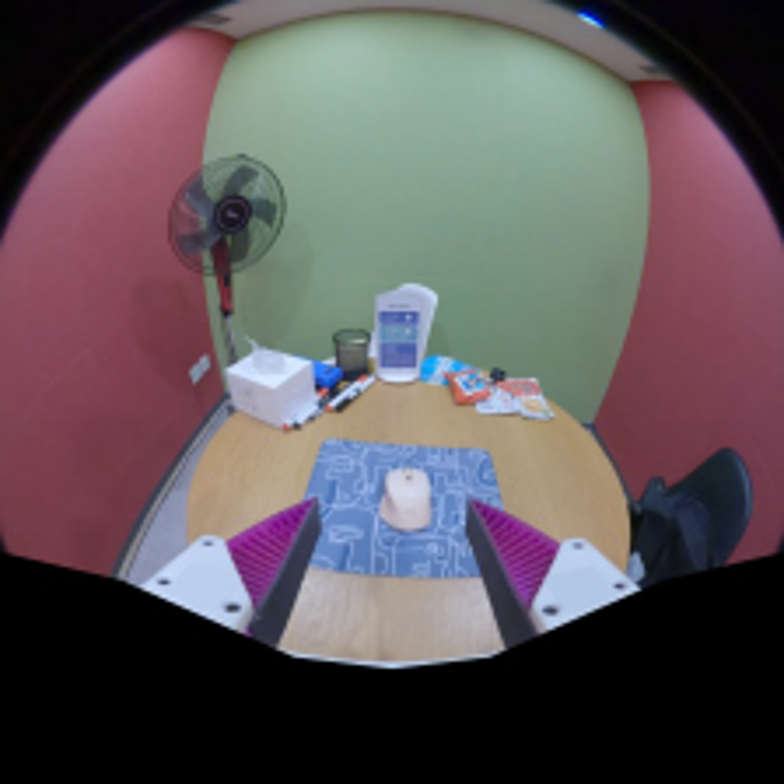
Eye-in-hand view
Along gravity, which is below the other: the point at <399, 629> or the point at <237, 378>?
The point at <399, 629>.
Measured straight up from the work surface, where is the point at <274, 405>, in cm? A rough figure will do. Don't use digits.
Five centimetres.
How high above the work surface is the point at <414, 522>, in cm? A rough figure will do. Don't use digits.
Two centimetres.
